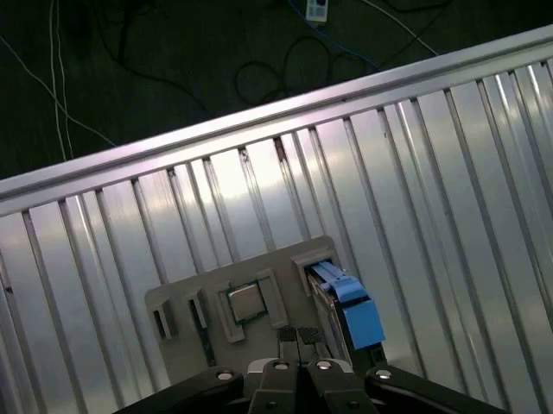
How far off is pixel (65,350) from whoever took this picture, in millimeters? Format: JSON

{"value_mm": 359}

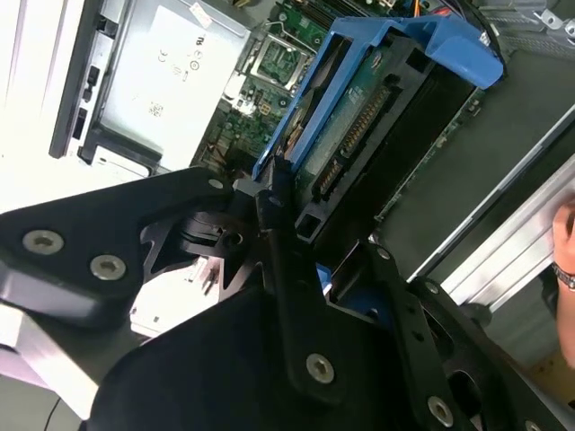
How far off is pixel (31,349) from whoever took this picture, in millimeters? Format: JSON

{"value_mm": 65}

